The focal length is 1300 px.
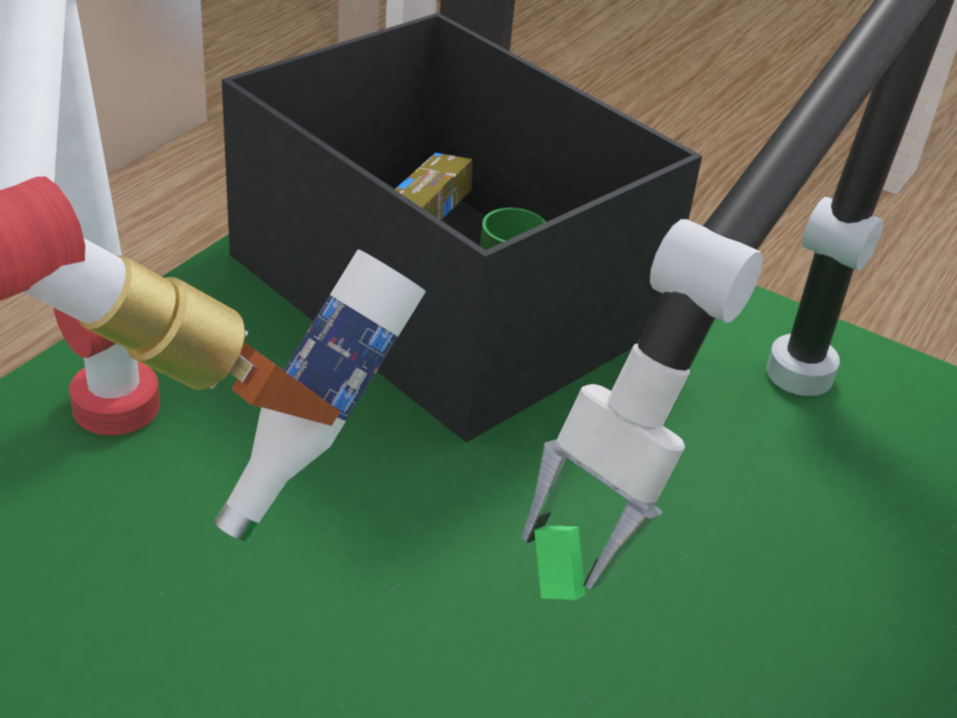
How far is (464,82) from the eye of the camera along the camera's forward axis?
1522 mm

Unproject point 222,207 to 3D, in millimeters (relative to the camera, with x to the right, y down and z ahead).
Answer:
(-548, -324, 2783)

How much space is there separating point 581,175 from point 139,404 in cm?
54.0

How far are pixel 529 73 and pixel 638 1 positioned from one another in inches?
99.10

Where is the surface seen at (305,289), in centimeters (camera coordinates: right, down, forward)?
(-18.4, -7.3, 138.8)

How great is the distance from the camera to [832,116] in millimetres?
986

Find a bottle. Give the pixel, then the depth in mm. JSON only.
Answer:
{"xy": [330, 375], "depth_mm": 956}

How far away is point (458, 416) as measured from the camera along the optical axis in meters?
1.26

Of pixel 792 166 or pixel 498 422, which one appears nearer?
pixel 792 166

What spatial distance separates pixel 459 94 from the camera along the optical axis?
5.042ft

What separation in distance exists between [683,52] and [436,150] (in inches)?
83.95

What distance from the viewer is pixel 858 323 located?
2.64 m

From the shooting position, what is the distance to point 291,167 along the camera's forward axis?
131.4cm

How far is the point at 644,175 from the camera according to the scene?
1.36 m

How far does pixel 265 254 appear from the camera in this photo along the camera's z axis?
1424 mm

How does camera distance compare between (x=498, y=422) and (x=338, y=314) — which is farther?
(x=498, y=422)

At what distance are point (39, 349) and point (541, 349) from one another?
4.552 feet

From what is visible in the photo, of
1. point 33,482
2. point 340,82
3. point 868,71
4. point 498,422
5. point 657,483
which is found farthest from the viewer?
point 340,82
